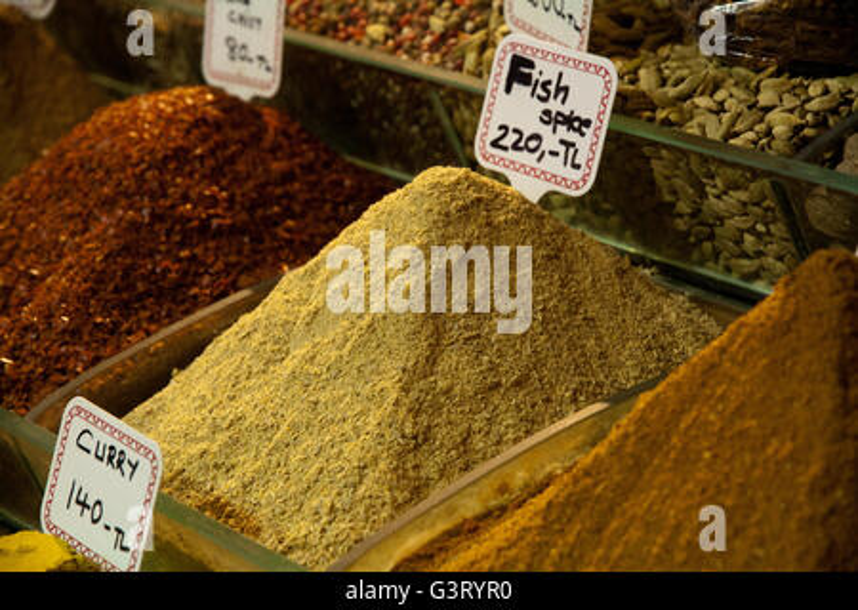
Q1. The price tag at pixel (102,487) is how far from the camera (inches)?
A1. approximately 44.4 inches

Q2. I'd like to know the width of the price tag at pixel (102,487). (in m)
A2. approximately 0.066 meters

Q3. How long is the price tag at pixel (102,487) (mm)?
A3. approximately 95 millimeters

